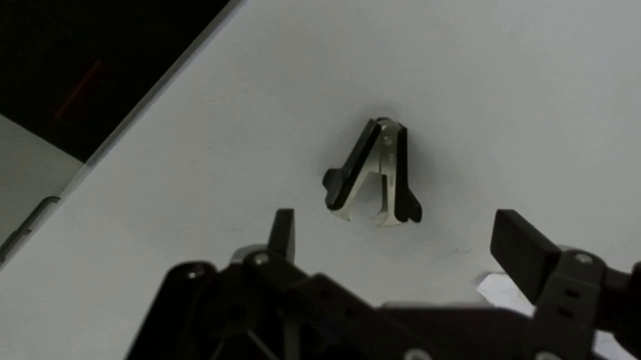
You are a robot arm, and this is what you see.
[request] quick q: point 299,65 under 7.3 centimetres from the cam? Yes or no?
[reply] no
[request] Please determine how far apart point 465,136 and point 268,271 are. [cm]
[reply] 13.7
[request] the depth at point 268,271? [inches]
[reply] 4.3
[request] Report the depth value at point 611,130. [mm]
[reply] 200
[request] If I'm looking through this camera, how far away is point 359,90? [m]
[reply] 0.176
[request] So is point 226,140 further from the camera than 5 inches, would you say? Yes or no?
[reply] yes
